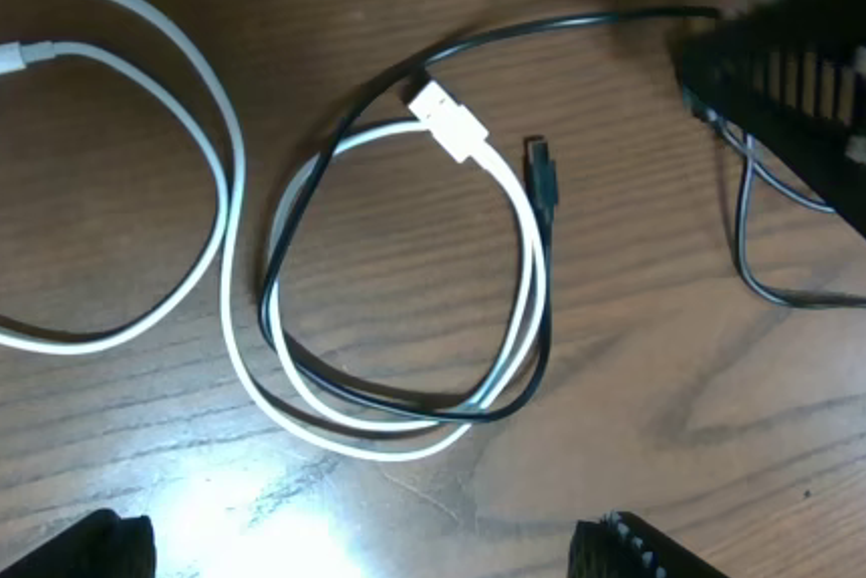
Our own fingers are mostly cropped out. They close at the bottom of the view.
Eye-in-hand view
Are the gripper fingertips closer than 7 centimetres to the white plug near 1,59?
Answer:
nope
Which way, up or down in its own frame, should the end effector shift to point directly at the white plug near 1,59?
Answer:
up
